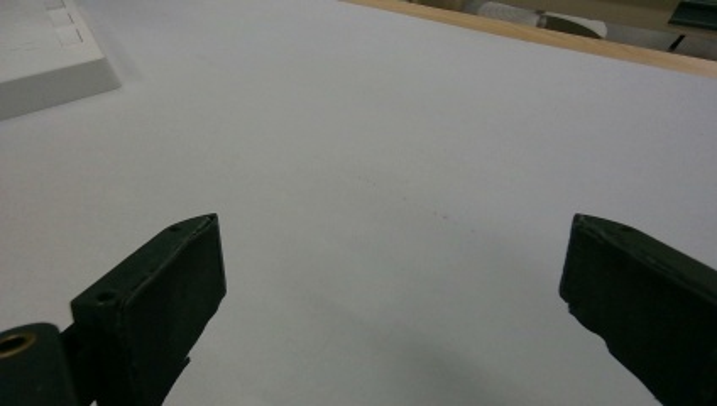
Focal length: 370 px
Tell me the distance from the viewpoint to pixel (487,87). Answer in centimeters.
Approximately 27.0 cm.

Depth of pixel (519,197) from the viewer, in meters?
Approximately 0.191 m.

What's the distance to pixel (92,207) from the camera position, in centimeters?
Approximately 18.9 cm.

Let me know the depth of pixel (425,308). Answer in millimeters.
Approximately 148 mm.

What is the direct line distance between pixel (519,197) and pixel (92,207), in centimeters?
Approximately 22.2 cm.

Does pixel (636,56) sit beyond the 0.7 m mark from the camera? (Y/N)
N.

